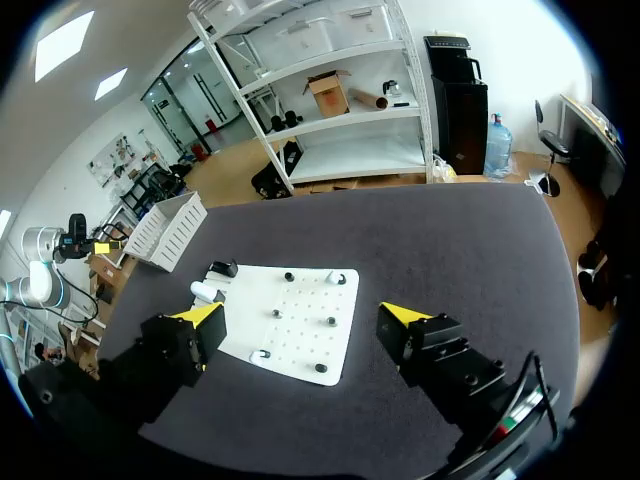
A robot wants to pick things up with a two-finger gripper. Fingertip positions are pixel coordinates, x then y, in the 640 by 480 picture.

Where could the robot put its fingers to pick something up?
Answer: [[224, 285], [230, 259]]

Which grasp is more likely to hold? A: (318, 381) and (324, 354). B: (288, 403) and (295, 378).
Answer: A

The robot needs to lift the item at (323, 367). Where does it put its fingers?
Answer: [[318, 380], [323, 355]]

